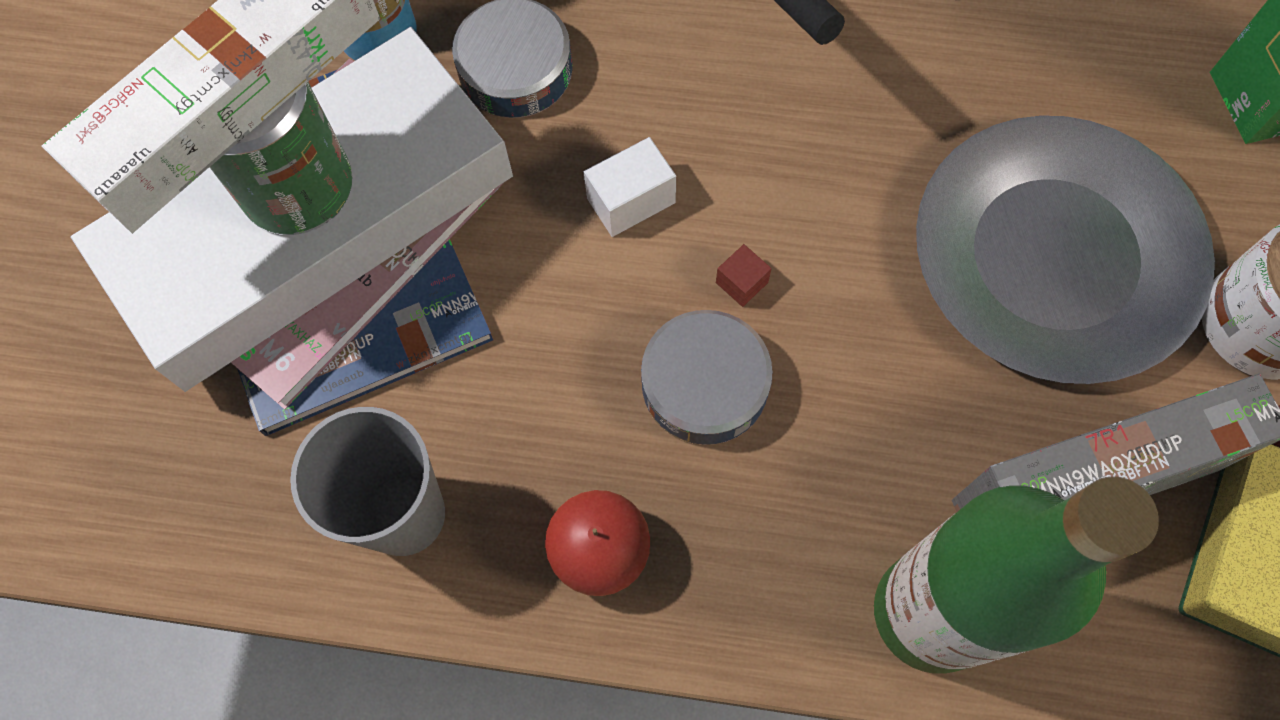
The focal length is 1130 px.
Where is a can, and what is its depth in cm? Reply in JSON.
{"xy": [706, 377], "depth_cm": 72.7}
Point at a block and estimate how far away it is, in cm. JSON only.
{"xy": [630, 186], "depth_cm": 76.6}
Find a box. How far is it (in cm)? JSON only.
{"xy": [264, 280], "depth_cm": 70.8}
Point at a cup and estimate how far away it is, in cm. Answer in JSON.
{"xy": [368, 482], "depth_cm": 72.3}
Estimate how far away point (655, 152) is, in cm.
77.4
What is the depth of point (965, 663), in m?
0.623
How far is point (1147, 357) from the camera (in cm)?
74.6
